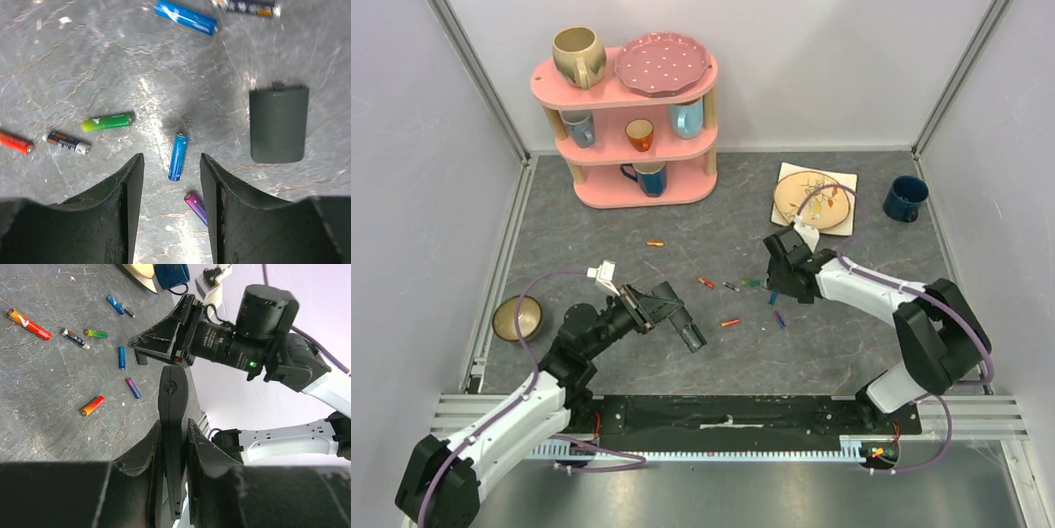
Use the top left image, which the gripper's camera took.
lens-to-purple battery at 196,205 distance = 188 mm
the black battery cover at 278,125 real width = 38 mm
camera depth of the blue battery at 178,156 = 172 mm
